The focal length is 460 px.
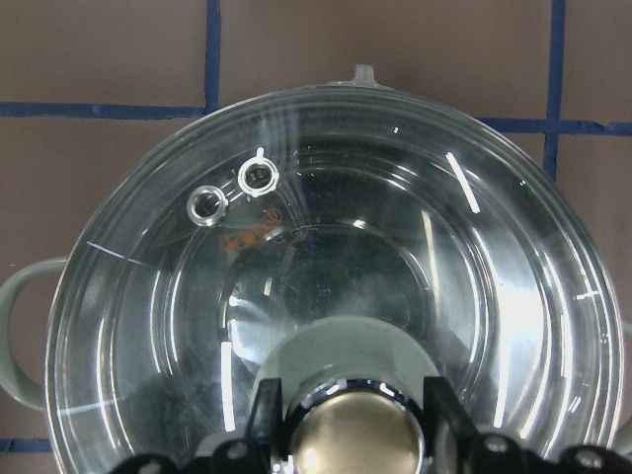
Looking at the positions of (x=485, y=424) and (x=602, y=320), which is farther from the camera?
(x=485, y=424)

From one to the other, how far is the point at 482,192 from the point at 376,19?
180mm

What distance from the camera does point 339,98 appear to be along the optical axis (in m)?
0.183

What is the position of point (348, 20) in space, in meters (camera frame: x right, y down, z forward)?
(0.018, -0.148, 0.315)

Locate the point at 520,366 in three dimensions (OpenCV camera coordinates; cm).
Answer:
(9.1, 6.1, 20.9)

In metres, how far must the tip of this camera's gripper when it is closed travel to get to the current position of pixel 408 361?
0.025

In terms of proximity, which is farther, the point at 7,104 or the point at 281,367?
the point at 7,104

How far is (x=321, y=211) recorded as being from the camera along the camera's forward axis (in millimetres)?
208

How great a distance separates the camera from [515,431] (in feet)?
0.693

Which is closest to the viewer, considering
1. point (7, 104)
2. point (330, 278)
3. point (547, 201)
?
point (547, 201)

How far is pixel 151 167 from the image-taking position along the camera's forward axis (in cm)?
18.3

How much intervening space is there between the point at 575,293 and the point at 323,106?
132 millimetres

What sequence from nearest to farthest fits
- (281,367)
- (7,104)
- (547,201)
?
(281,367)
(547,201)
(7,104)

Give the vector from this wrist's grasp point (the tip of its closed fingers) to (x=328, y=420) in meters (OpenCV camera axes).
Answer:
(-0.009, -0.005, -0.024)

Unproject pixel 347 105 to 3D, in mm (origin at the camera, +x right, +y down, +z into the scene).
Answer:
(10, -52, 184)

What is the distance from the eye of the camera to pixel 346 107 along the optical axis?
0.185 meters

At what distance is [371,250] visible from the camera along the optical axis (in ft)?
0.691

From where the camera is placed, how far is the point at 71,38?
1.018 feet

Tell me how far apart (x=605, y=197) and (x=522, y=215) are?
0.182 metres

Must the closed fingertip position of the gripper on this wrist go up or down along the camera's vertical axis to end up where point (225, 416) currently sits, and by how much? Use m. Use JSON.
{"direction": "down", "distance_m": 0.024}

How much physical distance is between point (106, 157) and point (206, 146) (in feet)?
0.544

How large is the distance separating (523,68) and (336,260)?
218 millimetres

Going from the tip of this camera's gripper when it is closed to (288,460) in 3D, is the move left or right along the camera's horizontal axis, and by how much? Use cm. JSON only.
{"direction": "left", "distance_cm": 2.1}

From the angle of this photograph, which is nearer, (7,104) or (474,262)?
(474,262)

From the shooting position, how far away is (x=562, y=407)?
0.203 meters

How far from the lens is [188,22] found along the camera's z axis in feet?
1.024

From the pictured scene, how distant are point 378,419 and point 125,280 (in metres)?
0.121
